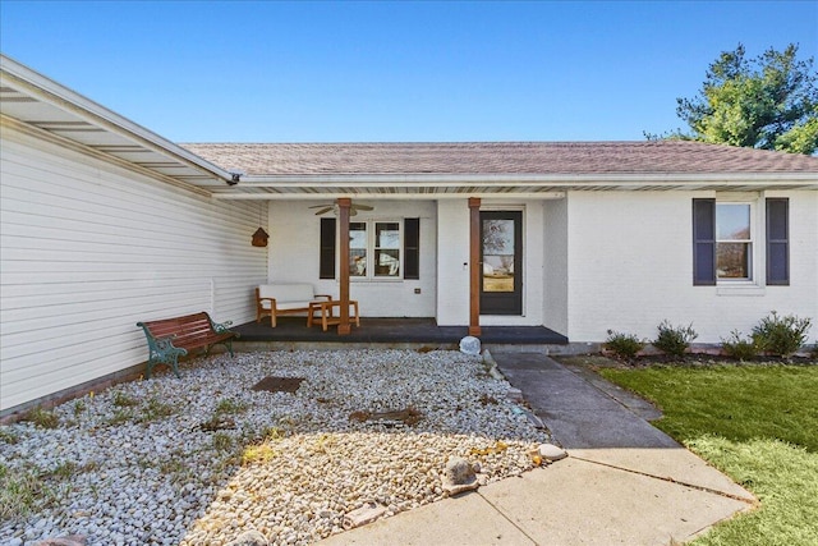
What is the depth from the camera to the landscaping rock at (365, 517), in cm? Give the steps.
Edges: (342, 525), (387, 508)
Real size parallel to the image plane ~ 27.8 cm
Size in pixels = sqrt((387 - 342)**2 + (525 - 508)**2) = 48 px
Focal length ~ 370 px
Distance from the camera = focal length * real size / size in pixels = 370 * 27.8 / 48 = 214.3 cm
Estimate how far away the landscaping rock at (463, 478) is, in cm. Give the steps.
Edges: (457, 456), (457, 494)
Real size parallel to the image plane ~ 25.1 cm
Size in pixels = 494 - 456 = 38 px
Distance from the camera = focal length * real size / size in pixels = 370 * 25.1 / 38 = 244.4 cm
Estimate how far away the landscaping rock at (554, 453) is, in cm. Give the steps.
Edges: (538, 452), (567, 452)
Real size parallel to the image plane ~ 22.0 cm
Size in pixels = 567 - 538 = 29 px
Distance from the camera = focal length * real size / size in pixels = 370 * 22.0 / 29 = 280.7 cm
